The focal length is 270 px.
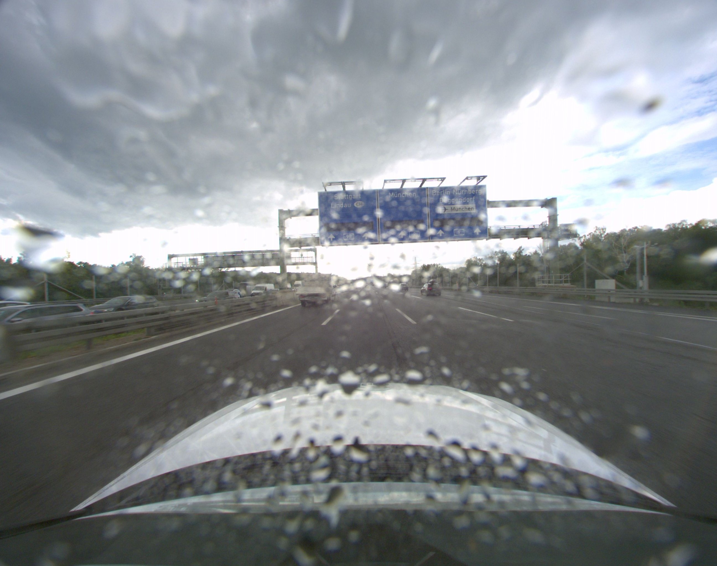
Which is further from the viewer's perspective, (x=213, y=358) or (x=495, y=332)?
(x=495, y=332)

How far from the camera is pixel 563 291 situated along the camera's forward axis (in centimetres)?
2480

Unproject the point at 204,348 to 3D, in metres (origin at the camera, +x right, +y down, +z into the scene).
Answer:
(-4.05, 1.68, 6.82)

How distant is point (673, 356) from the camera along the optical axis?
17.2ft

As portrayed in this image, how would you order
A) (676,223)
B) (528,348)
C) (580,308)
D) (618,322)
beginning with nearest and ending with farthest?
(528,348) → (618,322) → (580,308) → (676,223)

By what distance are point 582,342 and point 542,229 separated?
25.4 m

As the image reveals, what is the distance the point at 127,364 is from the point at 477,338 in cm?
828

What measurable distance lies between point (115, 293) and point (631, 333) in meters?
99.7

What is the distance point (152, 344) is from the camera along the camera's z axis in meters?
7.40

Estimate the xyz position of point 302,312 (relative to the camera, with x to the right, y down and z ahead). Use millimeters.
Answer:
(-3715, 1848, 16366)

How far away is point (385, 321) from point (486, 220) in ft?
69.7

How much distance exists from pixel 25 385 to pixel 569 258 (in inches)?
3529

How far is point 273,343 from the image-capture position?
23.6 feet

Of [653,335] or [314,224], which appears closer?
[653,335]

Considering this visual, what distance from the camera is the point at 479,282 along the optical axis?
5278 cm

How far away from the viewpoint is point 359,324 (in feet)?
33.4

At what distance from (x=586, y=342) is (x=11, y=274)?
8830 centimetres

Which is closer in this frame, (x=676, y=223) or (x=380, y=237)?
(x=380, y=237)

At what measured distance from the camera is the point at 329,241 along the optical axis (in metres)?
27.1

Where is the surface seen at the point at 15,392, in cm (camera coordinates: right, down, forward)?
(-527, 166, 407)

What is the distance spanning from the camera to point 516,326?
895 cm

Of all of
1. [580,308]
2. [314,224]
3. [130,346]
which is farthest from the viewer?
[314,224]

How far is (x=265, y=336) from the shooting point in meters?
8.16
